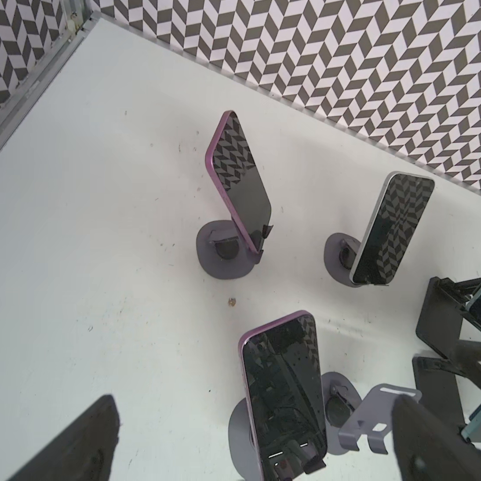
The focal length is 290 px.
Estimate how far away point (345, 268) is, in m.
0.47
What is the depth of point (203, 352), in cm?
35.7
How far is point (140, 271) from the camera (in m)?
0.37
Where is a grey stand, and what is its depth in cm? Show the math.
Position in the image: (227, 258)
Edges: (202, 227), (244, 275)
Size in the image = √((244 - 202)² + (275 - 227)²) = 64 px
True size ≈ 8.7 cm
Distance = focal length · true size / size in the image = 290 · 8.7 / 64 = 39.4 cm
